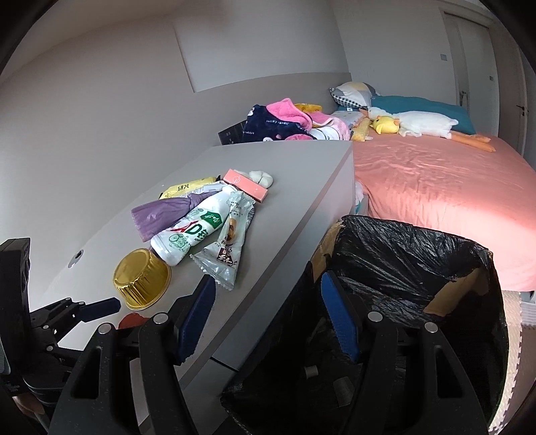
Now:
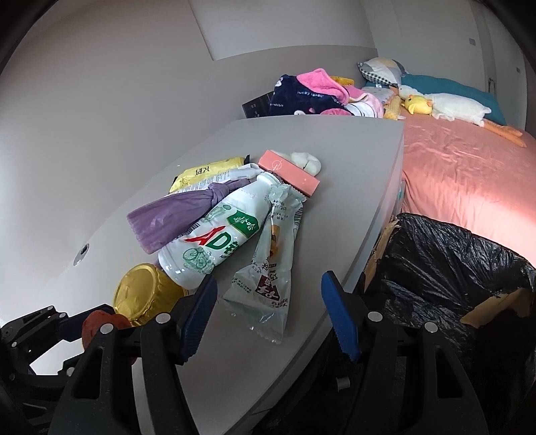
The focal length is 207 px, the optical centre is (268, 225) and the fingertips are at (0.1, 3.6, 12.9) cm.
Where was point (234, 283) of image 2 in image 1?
[202, 252]
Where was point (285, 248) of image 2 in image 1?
[239, 234]
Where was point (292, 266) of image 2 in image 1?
[243, 244]
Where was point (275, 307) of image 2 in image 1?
[229, 266]
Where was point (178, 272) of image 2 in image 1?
[165, 251]
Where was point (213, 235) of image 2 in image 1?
[190, 226]
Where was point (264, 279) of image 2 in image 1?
[222, 250]
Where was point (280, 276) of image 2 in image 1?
[234, 249]
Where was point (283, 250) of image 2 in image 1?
[238, 236]
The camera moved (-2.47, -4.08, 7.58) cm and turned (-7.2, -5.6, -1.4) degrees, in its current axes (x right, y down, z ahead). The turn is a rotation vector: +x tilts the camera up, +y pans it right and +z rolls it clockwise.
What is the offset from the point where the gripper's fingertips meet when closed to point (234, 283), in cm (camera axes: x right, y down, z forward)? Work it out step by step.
Same point in image 1: (202, 252)
Lens distortion: small
With the camera's turn undone = (202, 252) rotated by (7.2, 5.6, 1.4) degrees = (224, 224)
Parallax in y = 224 − 283 = -59 px
Pixels from centre = 224 − 225 = -1 px
Depth = (focal length × move down − pixels from centre × move ahead) ÷ parallax = (207 × (-4.08) − (-1) × 7.58) ÷ (-59) = (-844.56 − (-7.58)) ÷ (-59) = -836.98 ÷ (-59) = 14.2 cm
Right of the camera = (x − centre x) × depth ÷ focal length = (234 − 268) × 14.2 ÷ 207 = -2.3 cm
Down from the camera = (y − centre y) × depth ÷ focal length = (283 − 225) × 14.2 ÷ 207 = 4.0 cm
From the fingertips = (right, down, depth) − fingertips = (-2.3, 4.0, 14.2) − (0.1, 3.6, 12.9) = (-2.4, 0.4, 1.3) cm
If I closed now, would that point be between the fingertips? maybe
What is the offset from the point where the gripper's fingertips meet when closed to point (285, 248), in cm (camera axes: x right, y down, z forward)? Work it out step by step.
Same point in image 1: (239, 234)
Lens distortion: small
With the camera's turn undone = (239, 234) rotated by (7.2, 5.6, 1.4) degrees = (259, 207)
Parallax in y = 207 − 248 = -41 px
Pixels from centre = 207 − 225 = -18 px
Depth = (focal length × move down − pixels from centre × move ahead) ÷ parallax = (207 × (-4.08) − (-18) × 7.58) ÷ (-41) = (-844.56 − (-136.44)) ÷ (-41) = -708.12 ÷ (-41) = 17.3 cm
Right of the camera = (x − centre x) × depth ÷ focal length = (285 − 268) × 17.3 ÷ 207 = 1.4 cm
Down from the camera = (y − centre y) × depth ÷ focal length = (248 − 225) × 17.3 ÷ 207 = 1.9 cm
From the fingertips = (right, down, depth) − fingertips = (1.4, 1.9, 17.3) − (0.1, 3.6, 12.9) = (1.3, -1.7, 4.4) cm
If I closed now, would that point be between the fingertips? no
